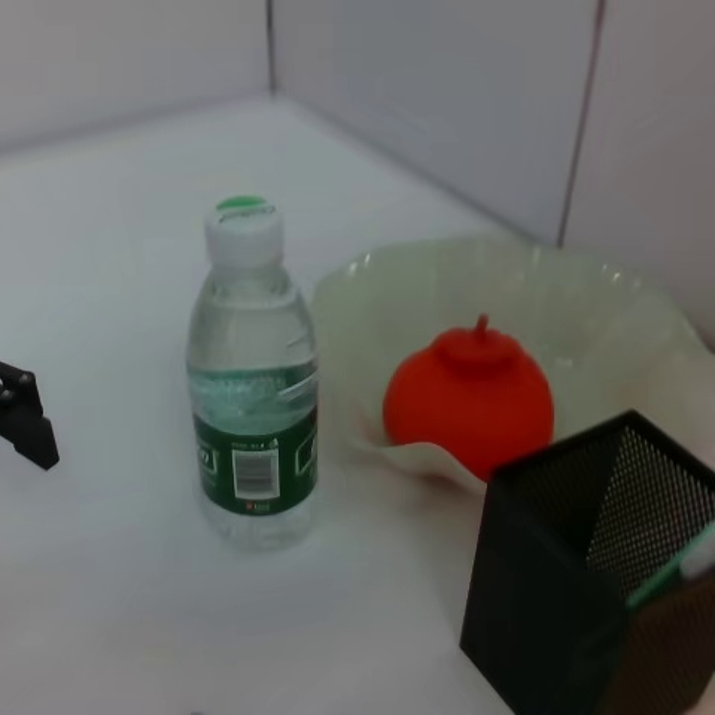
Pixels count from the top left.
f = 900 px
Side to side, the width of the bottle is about 57 millimetres.
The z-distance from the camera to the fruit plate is 518 millimetres.
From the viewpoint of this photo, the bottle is 383 millimetres away.
